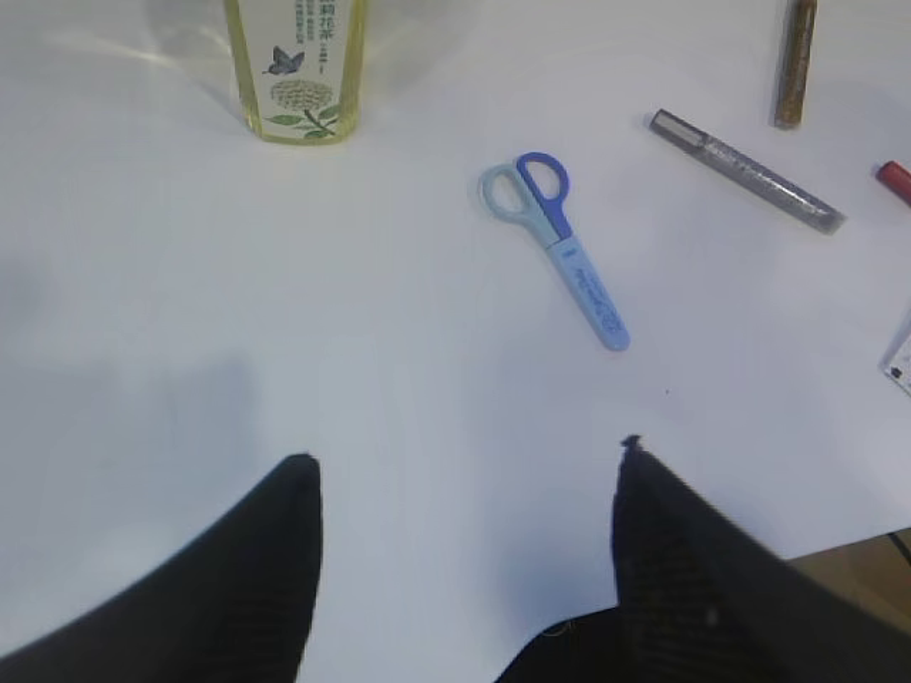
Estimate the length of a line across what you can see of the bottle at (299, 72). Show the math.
True span ≈ 5.6 cm
Edges: (237, 72), (360, 72)
Span in the image = 360 − 237 = 123 px
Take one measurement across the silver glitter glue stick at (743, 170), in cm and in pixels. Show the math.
True span ≈ 12.9 cm
Edges: (653, 117), (838, 227)
Span in the image = √((838 − 653)² + (227 − 117)²) = 215 px
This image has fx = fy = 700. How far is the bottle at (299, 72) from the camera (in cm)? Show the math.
Distance from the camera = focal length × true span / span in the image = 700 × 5.6 / 123 = 31.9 cm
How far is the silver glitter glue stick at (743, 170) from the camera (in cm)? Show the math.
Distance from the camera = focal length × true span / span in the image = 700 × 12.9 / 215 = 42.0 cm
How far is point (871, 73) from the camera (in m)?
0.472
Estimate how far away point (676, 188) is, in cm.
41.8
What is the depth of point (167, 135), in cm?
36.6
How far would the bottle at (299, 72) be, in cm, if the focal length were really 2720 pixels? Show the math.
Distance from the camera = focal length × true span / span in the image = 2720 × 5.6 / 123 = 123.8 cm
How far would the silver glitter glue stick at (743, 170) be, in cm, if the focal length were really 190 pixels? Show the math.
Distance from the camera = focal length × true span / span in the image = 190 × 12.9 / 215 = 11.4 cm
